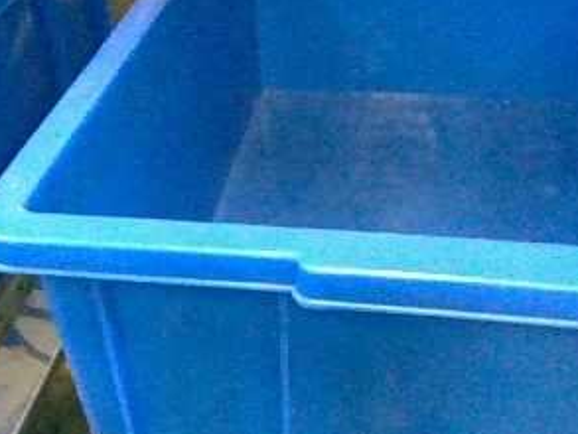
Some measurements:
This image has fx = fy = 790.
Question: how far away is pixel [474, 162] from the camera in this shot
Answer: 639 millimeters.

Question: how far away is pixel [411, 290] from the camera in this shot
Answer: 243 millimeters.

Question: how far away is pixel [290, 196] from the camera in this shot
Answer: 606 millimeters.

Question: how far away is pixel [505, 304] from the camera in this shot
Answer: 240 millimeters.

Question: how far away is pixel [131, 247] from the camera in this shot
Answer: 258 millimeters.

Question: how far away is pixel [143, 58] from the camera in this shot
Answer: 418 millimeters.

